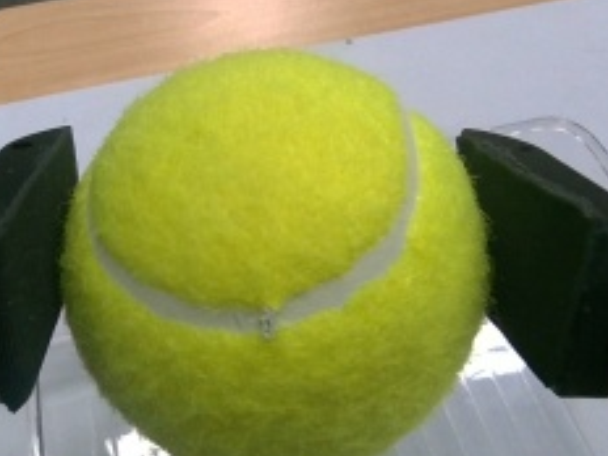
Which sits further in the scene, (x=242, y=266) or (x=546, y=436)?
(x=546, y=436)

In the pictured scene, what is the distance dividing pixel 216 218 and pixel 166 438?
0.04m

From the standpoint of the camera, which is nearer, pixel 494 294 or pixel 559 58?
pixel 494 294

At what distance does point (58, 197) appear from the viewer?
0.10 metres

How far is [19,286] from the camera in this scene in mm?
79

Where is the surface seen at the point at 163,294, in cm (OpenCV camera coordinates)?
(-2.0, 0.9, 7.8)

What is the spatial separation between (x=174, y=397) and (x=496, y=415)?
153mm

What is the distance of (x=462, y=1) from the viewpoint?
34.7 centimetres

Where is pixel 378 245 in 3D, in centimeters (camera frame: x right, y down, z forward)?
(1.0, 0.2, 8.1)

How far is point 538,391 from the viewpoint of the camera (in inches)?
8.20

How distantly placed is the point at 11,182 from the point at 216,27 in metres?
0.26

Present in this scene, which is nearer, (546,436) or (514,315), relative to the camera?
(514,315)

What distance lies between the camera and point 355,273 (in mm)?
79

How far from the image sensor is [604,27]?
0.31 m

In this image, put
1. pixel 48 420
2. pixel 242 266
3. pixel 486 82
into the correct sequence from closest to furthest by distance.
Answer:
pixel 242 266
pixel 48 420
pixel 486 82

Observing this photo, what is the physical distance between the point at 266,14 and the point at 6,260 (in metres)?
0.28

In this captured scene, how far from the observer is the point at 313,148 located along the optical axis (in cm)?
8.2

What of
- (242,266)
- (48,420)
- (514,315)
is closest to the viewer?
(242,266)

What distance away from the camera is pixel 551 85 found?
0.29 meters

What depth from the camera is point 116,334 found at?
0.268ft

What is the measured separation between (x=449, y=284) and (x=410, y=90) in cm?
20.8

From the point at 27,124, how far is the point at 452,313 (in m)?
0.23

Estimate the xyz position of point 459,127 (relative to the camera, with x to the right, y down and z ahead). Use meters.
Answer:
(0.069, -0.046, 0.269)
